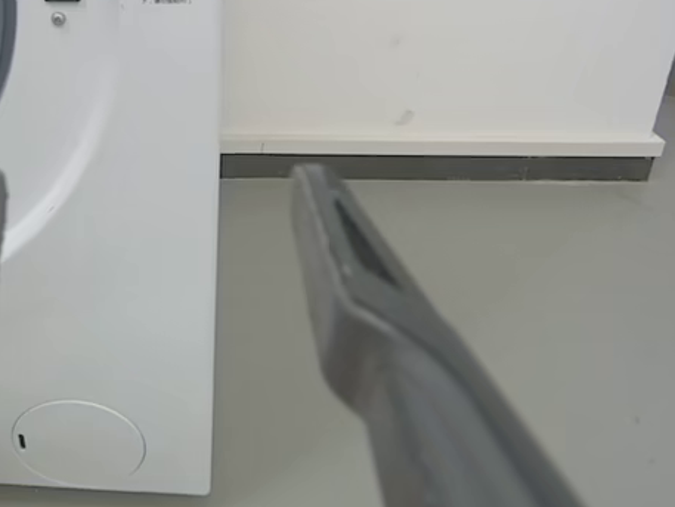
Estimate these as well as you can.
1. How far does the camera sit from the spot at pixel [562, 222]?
Maybe 115.4cm.
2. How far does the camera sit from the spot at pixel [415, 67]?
Maybe 109.7cm.
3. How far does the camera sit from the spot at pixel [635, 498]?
Maybe 78.4cm.
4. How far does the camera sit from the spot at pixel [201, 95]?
Maybe 43.6cm.
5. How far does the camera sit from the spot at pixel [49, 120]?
Maybe 44.9cm.
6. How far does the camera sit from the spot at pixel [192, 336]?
Maybe 55.4cm.
